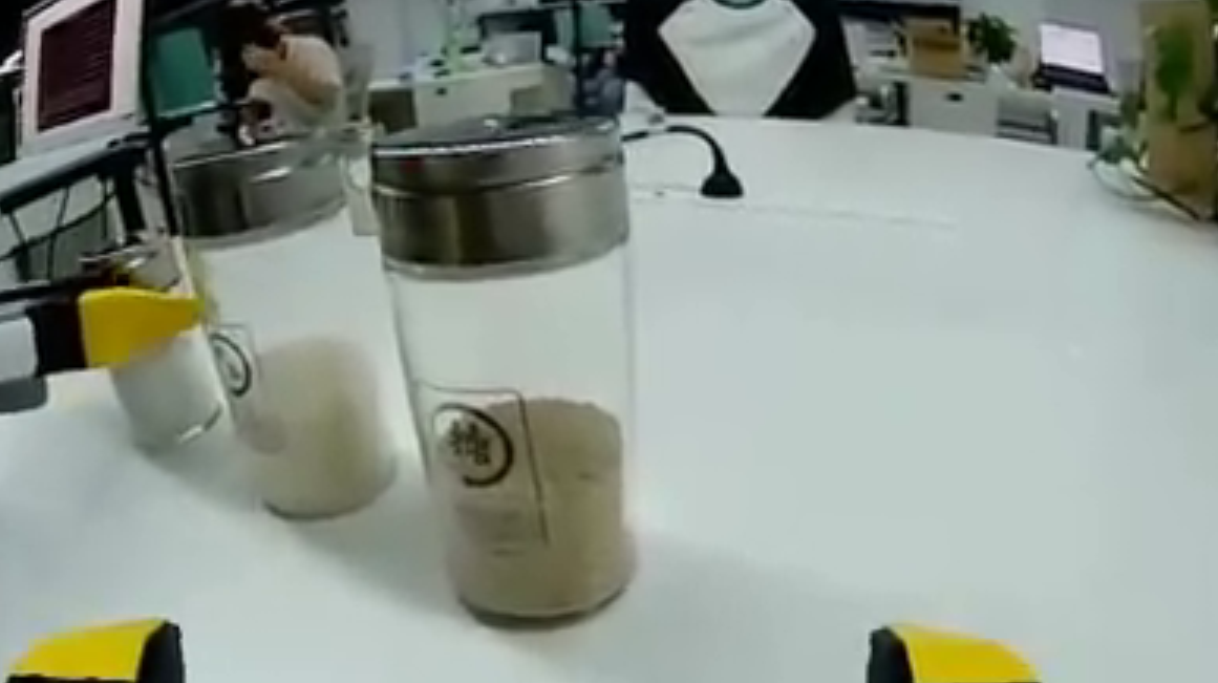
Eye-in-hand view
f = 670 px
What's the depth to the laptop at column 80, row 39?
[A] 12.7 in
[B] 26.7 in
[B] 26.7 in
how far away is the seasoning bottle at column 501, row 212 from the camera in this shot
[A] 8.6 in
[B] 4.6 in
[B] 4.6 in
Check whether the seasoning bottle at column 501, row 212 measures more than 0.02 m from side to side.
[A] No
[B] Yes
[B] Yes
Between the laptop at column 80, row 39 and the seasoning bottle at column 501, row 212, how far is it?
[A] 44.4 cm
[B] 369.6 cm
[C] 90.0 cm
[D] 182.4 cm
[C] 90.0 cm
